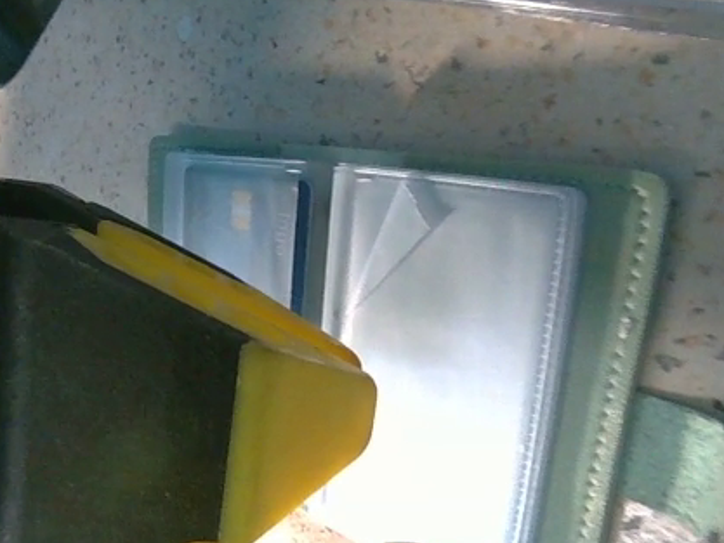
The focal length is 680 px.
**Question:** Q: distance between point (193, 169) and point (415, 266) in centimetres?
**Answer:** 8.4 centimetres

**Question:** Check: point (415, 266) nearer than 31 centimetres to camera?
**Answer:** yes

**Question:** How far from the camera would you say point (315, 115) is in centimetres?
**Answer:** 18.3 centimetres

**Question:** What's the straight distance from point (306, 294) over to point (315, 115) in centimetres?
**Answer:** 4.7 centimetres

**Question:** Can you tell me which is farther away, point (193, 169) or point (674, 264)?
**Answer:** point (193, 169)

